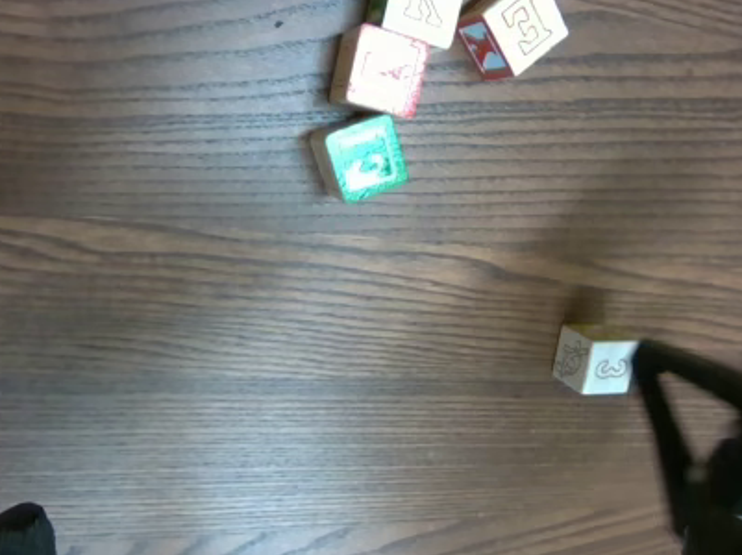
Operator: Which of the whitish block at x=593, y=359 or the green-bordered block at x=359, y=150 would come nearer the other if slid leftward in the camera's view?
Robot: The whitish block.
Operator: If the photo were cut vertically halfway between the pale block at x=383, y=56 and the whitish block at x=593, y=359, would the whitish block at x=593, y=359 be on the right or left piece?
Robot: Right.
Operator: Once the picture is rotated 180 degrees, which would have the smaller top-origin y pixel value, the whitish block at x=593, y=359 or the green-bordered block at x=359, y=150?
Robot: The whitish block.
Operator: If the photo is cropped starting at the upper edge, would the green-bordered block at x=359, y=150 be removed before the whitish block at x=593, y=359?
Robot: Yes.
